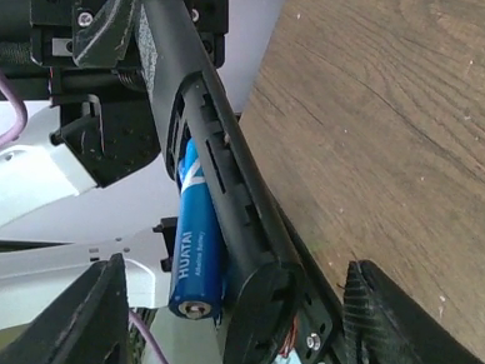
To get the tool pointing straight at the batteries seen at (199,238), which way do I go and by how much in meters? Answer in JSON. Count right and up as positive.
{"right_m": -0.011, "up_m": 0.007}
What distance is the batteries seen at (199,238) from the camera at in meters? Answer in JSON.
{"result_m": 0.099}
